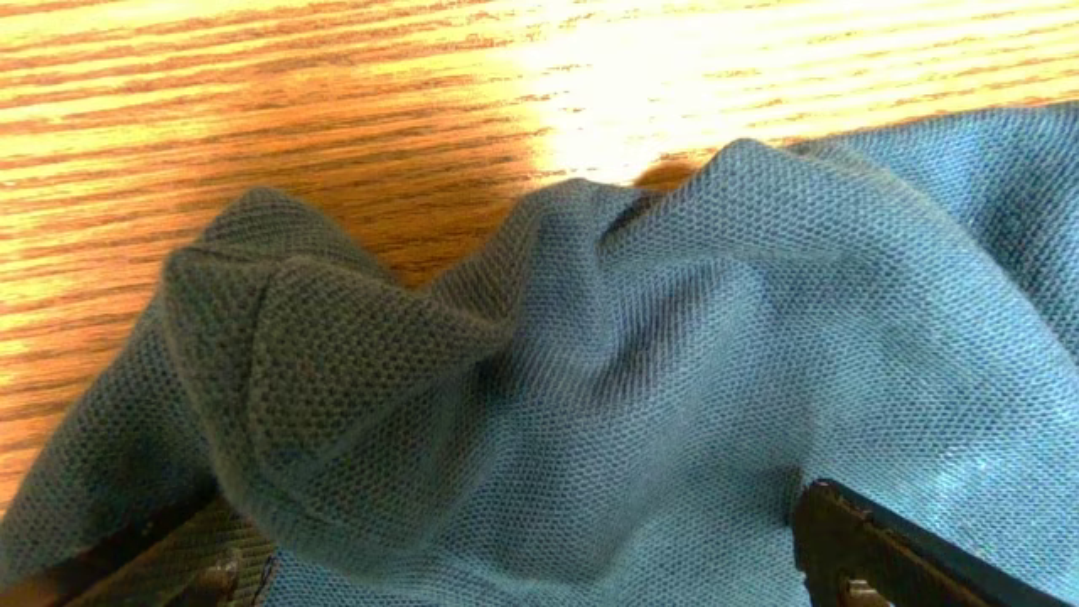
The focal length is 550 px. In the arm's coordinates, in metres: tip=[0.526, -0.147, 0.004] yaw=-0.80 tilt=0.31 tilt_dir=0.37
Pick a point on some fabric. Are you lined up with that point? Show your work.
Fabric: pixel (523, 435)
Where the gripper would land: (535, 498)
Gap right in the image ≈ -0.003 m
Gap up in the image ≈ 0.016 m
Image right, in the arm's axes = (cos(yaw), sin(yaw)) = (cos(-0.80), sin(-0.80)) = (0.697, -0.717)
Image up, in the arm's axes = (-sin(yaw), cos(yaw)) = (0.717, 0.697)
Move = gap right * image right + gap up * image up = -0.003 * (0.697, -0.717) + 0.016 * (0.717, 0.697) = (0.009, 0.013) m
New position = tip + move = (0.526, -0.147) + (0.009, 0.013) = (0.535, -0.134) m
Length of the move = sqrt(0.009^2 + 0.013^2) = 0.016 m
Lined up (within 0.02 m)? 0.016 < 0.02, so yes
